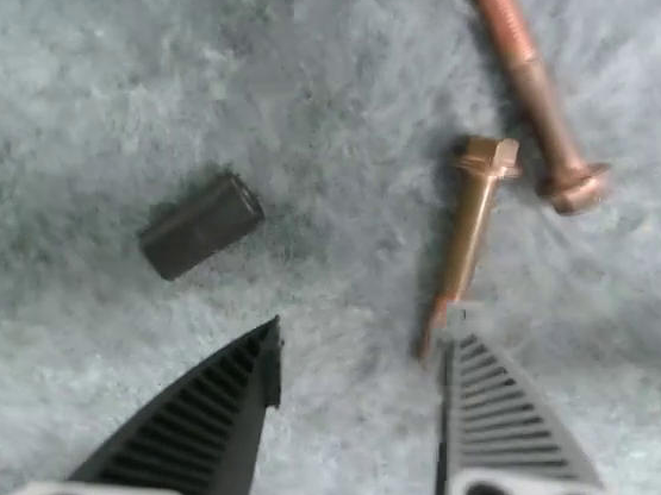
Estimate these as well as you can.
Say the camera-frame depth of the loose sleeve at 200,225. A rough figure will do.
16 centimetres
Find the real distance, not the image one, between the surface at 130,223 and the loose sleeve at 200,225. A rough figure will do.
3 centimetres
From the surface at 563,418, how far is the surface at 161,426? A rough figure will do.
14 centimetres
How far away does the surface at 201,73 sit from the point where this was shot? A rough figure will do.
16 centimetres
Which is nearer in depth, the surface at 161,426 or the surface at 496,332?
the surface at 161,426
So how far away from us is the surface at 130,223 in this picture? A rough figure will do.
17 centimetres
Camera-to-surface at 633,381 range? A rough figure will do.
18 centimetres
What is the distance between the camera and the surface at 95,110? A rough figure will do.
16 centimetres
